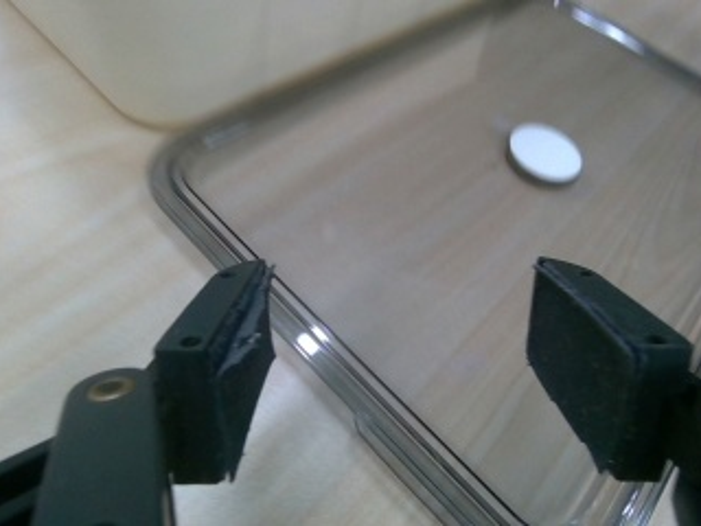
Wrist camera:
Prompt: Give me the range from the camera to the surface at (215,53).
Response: 17.6 centimeters

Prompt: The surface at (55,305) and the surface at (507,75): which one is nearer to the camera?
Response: the surface at (55,305)

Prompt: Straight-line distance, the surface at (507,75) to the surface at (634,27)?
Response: 13.3 centimeters

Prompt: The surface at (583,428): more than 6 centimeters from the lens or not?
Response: yes

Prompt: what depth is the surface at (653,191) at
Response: 22.7 centimeters

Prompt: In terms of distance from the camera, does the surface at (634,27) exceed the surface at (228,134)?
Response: yes

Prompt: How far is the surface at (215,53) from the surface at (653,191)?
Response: 20.8 centimeters

